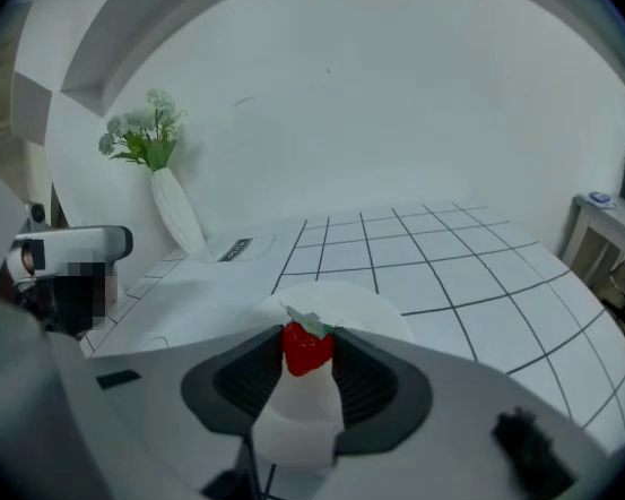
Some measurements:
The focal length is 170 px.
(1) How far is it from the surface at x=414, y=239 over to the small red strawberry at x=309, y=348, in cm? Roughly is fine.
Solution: 21
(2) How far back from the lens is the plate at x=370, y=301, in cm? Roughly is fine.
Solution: 15
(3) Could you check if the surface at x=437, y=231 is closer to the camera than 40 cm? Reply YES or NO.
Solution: YES
